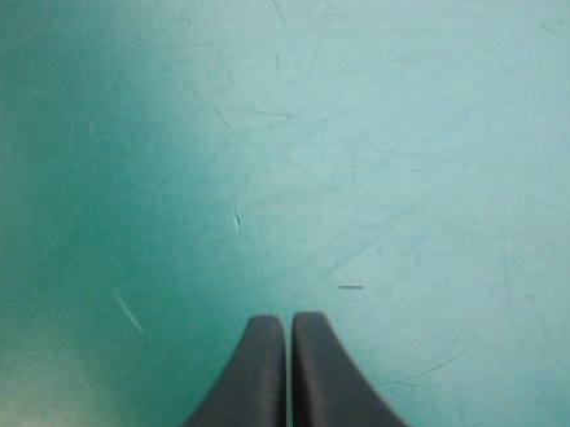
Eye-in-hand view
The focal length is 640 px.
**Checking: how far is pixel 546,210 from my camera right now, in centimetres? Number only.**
25.4

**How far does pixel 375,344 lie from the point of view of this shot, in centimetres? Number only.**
24.5

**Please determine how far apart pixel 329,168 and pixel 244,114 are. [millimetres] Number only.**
42

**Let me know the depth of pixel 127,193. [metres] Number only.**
0.258

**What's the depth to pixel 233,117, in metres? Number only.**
0.264

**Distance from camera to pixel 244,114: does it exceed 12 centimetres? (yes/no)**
yes

